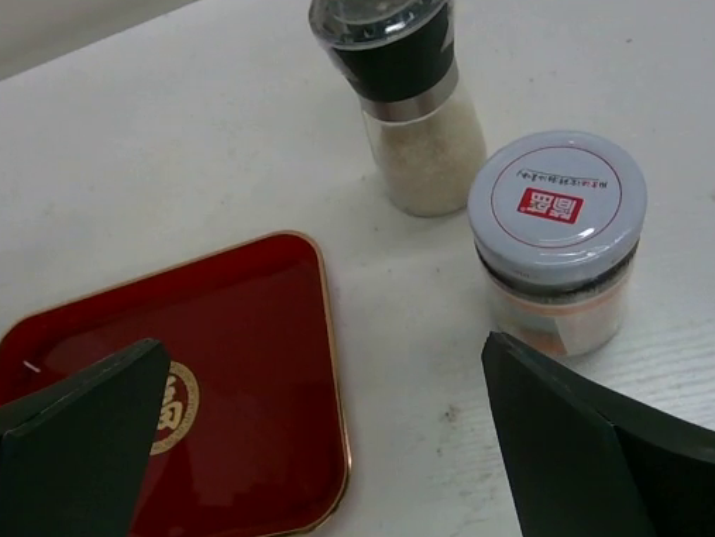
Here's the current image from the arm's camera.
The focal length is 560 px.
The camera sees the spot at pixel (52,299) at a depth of 39.6 cm.
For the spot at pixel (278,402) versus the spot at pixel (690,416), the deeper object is the spot at pixel (278,402).
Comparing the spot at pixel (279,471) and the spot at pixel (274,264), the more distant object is the spot at pixel (274,264).
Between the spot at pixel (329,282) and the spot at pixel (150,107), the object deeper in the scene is the spot at pixel (150,107).
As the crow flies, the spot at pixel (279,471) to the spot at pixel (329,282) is 10.9 cm.
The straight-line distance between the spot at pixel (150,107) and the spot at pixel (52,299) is 18.1 cm.
